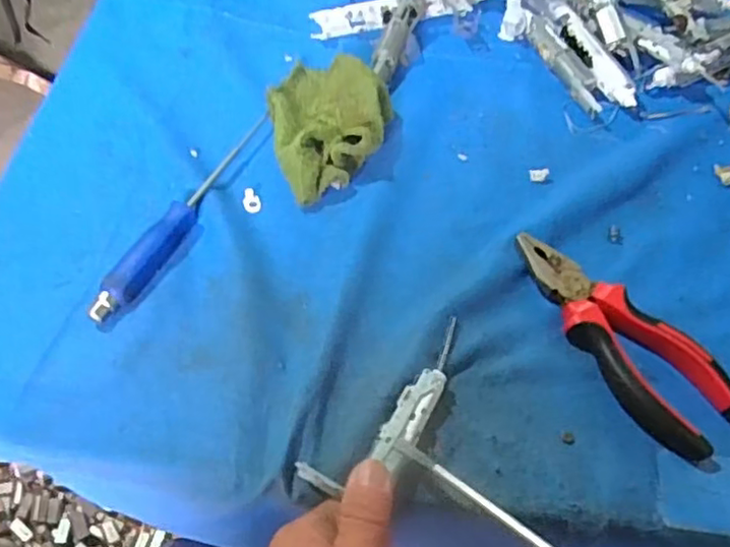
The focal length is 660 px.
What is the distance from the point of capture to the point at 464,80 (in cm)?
51.9

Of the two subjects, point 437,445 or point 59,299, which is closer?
point 437,445

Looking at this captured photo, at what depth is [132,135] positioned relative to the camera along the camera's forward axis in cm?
48.0

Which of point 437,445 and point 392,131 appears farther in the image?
point 392,131

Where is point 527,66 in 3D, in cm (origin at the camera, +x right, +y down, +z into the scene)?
(12.9, -16.4, 52.8)

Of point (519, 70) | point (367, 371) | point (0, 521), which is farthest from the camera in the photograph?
point (0, 521)

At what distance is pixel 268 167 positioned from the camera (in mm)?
463

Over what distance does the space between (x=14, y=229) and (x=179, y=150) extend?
11.9 centimetres

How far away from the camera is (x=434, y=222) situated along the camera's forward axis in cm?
43.5

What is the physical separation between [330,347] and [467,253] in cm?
10.8

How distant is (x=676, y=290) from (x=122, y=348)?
1.115 feet

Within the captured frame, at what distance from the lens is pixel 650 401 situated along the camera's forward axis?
1.218 ft

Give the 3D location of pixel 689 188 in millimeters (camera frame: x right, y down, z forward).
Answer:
(225, -59, 461)

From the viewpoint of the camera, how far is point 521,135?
0.48 m

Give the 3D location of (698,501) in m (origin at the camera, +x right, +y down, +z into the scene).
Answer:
(0.174, 0.119, 0.345)

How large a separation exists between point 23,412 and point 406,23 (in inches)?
15.04

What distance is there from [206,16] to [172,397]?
0.33 meters

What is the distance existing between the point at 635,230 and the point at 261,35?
0.33 metres

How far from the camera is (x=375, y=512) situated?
0.31 m

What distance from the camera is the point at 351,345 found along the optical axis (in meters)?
0.38

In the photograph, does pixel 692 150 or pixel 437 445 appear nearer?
pixel 437 445

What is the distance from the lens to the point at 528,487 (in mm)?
347

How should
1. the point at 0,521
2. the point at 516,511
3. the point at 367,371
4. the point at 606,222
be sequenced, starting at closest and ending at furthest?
the point at 516,511 → the point at 367,371 → the point at 606,222 → the point at 0,521
